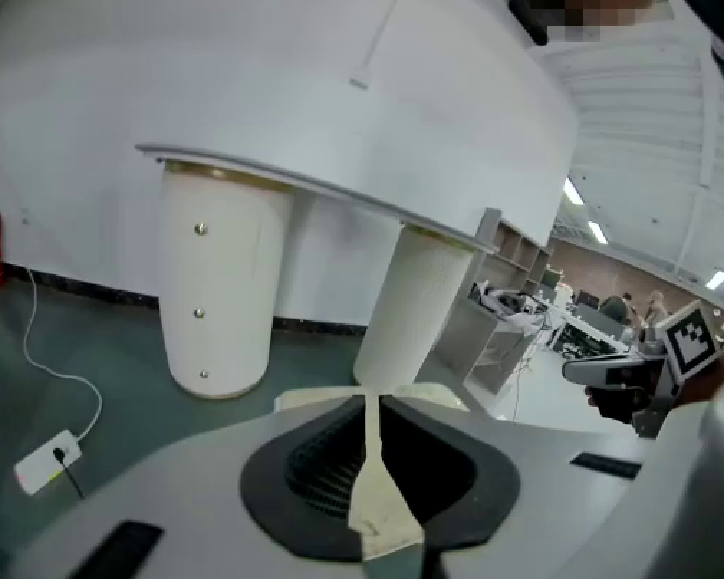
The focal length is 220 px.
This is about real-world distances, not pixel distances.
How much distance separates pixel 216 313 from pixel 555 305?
3786 mm

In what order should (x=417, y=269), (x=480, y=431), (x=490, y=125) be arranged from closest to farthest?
1. (x=480, y=431)
2. (x=417, y=269)
3. (x=490, y=125)

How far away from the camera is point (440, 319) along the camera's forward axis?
0.790 m

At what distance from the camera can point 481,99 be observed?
89.4 cm

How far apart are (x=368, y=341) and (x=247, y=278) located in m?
0.527

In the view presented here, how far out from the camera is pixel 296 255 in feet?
3.269

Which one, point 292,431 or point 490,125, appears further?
point 490,125

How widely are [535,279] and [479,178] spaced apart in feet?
3.264

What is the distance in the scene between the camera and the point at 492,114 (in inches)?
37.14

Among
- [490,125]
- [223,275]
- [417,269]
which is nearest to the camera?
[223,275]

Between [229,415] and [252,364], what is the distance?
0.193 m

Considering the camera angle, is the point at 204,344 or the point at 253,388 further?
the point at 253,388

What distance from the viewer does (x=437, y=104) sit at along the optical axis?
0.858m

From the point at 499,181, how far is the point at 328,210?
107.7 centimetres

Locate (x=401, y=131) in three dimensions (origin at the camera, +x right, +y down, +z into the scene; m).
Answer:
(0.177, -0.746, 0.879)

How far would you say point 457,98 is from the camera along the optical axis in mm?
866

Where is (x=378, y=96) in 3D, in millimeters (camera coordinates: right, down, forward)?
(62, -865, 784)

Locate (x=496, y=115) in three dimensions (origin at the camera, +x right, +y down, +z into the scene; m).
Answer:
(0.787, -1.050, 0.955)

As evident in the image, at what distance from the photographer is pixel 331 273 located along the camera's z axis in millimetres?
1095

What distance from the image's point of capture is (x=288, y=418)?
8.2 cm

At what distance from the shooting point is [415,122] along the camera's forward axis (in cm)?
87.6

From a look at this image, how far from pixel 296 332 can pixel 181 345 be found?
25.08 inches

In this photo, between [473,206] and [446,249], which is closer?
[446,249]
